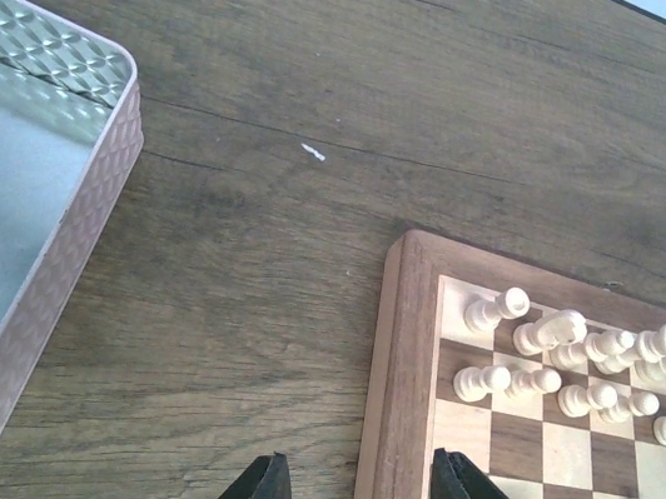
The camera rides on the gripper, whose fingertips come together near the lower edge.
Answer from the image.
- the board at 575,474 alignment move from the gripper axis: right 10.7 cm, down 10.7 cm
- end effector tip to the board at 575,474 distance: 18.8 cm
